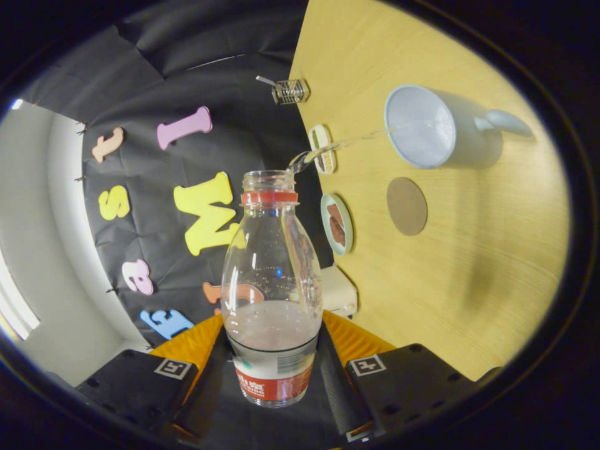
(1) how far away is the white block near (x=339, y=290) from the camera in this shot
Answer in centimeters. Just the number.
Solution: 57.7
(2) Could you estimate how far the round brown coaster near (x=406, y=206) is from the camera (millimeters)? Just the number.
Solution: 284
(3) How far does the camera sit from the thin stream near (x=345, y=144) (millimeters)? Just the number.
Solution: 424
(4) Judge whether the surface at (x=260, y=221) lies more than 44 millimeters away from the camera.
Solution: yes
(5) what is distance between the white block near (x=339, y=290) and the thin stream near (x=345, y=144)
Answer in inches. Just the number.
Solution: 18.3
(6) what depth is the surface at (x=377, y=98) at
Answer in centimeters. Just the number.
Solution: 23.9
